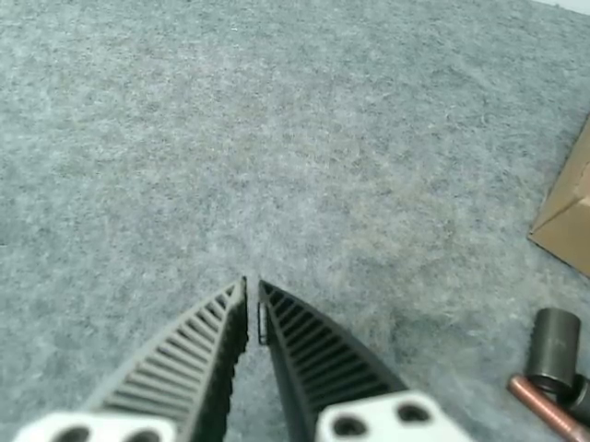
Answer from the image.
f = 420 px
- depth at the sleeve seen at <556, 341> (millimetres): 171
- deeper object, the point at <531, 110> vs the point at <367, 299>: point at <531, 110>
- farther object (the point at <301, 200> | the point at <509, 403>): point at <301, 200>
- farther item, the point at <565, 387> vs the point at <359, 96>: point at <359, 96>
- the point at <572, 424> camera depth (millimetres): 164
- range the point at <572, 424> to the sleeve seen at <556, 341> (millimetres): 33
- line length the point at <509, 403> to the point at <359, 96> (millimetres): 173
